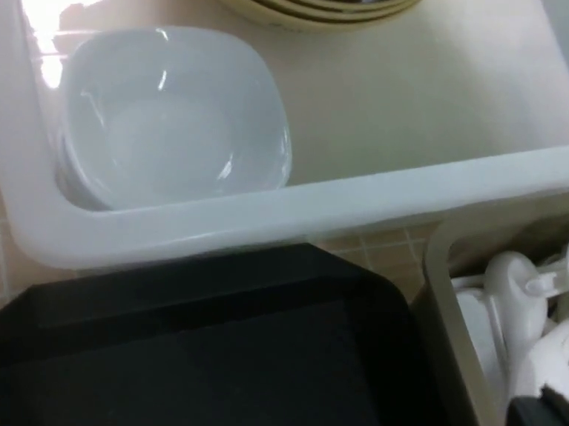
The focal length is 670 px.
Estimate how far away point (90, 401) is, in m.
0.39
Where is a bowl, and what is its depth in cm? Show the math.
Pixel: (176, 137)
Edge pixels: (62, 125), (282, 104)
Size in the image = √((282 - 62)² + (125 - 104)²) = 221 px
Actual size ≈ 13.0 cm
Depth = focal length × actual size / size in the image = 670 × 13.0 / 221 = 39.4 cm
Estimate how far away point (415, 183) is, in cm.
34.0
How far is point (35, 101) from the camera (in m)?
0.29
